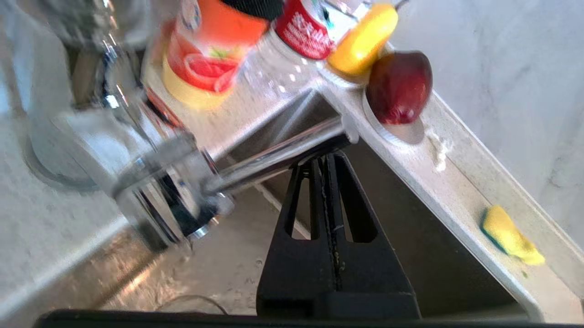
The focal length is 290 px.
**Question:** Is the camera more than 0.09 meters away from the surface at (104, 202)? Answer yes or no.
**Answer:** yes

